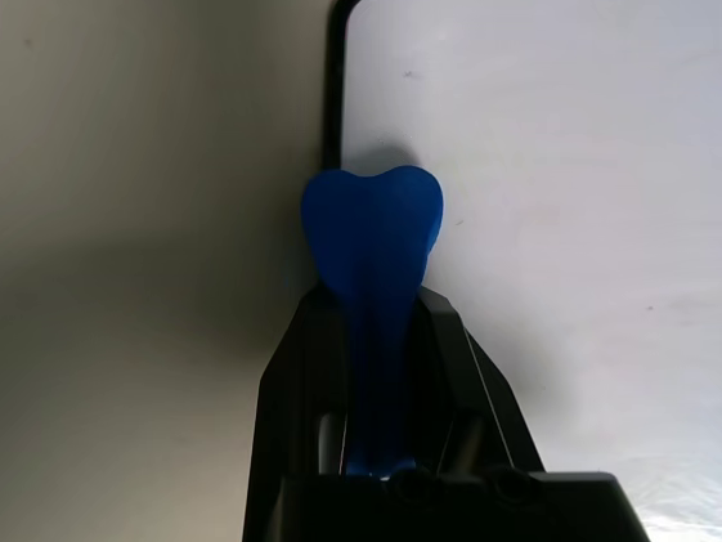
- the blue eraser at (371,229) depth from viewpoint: 0.127 m
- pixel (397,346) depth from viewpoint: 0.122 m
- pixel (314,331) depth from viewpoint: 0.104 m
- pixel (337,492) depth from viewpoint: 0.063 m
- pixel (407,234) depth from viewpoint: 0.126 m
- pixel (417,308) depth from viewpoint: 0.122 m
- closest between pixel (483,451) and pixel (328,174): pixel (483,451)
